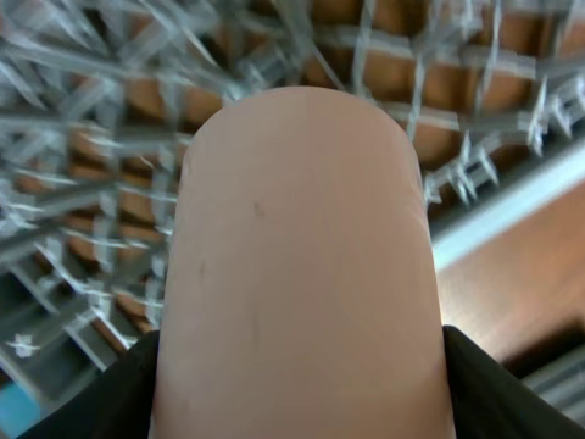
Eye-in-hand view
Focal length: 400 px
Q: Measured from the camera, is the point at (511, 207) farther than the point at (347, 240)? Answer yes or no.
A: yes
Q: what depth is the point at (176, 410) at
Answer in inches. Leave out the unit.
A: 2.7
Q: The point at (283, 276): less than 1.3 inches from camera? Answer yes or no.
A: no
